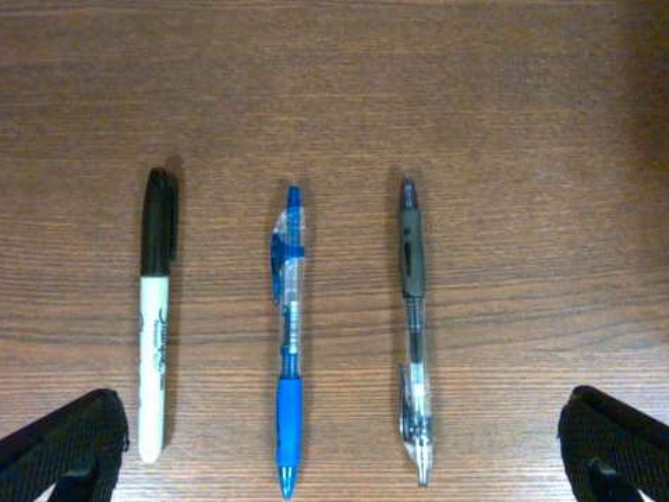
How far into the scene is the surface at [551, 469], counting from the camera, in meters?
~0.212 m
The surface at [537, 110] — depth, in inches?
~8.5 in
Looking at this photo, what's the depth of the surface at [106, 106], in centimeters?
~22.3 cm
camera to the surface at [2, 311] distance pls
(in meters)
~0.222 m
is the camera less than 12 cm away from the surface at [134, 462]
no
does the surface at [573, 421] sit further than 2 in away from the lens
yes
